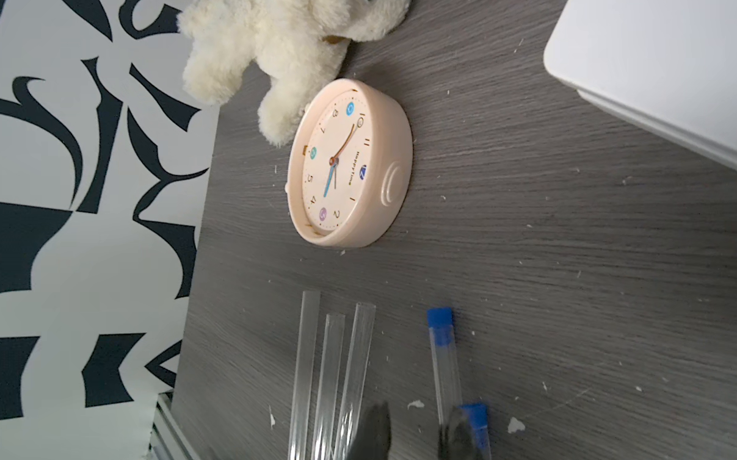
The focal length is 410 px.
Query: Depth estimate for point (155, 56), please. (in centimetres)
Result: approx. 68.4 cm
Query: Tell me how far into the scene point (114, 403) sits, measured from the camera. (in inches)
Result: approx. 27.2 in
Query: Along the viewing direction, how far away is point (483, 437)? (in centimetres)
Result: approx. 22.2 cm
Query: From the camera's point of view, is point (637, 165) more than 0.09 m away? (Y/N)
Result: Y
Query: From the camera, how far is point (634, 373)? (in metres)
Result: approx. 0.171 m
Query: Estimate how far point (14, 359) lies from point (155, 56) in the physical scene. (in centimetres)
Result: approx. 43.1 cm
